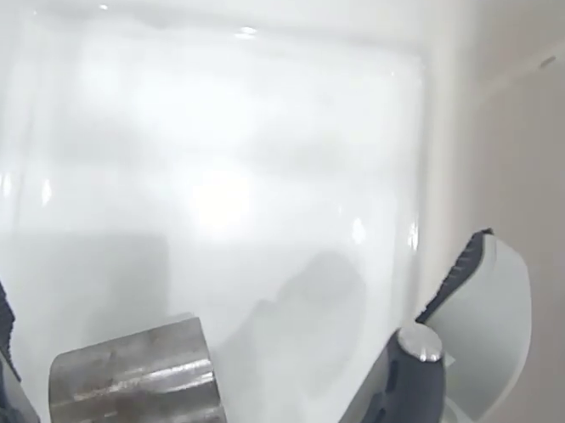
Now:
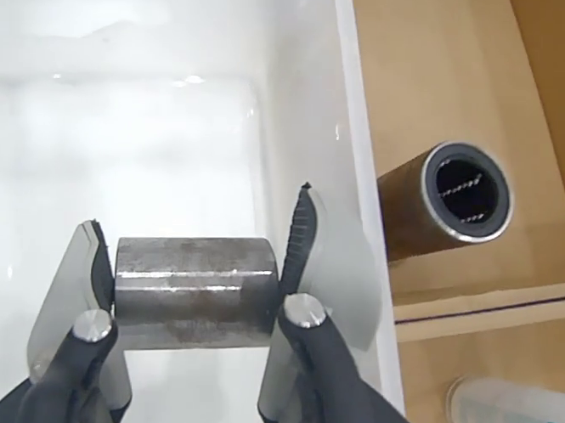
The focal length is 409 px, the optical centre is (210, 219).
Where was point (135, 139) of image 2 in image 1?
[239, 126]
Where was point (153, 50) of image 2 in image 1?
out of view
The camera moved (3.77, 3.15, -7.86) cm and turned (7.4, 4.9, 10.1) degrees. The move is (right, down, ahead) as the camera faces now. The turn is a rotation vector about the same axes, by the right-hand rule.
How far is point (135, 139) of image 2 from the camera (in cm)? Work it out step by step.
Match in image 1: (239, 126)
Lens distortion: small
Corrected for the turn = (239, 126) rotated by (-7.4, -4.9, -10.1) degrees = (192, 180)
Shift in x = 192 - 135 = 57 px
Pixels from centre = 192 - 210 = -18 px
Depth = (focal length * move right - pixels from centre * move ahead) / shift = (409 * 3.77 - (-18) * (-7.86)) / 57 = (1541.93 - 141.48) / 57 = 1400.45 / 57 = 24.6 cm
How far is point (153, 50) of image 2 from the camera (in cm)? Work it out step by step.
Match in image 1: out of view, so can't triangulate
Estimated depth: about 24.4 cm
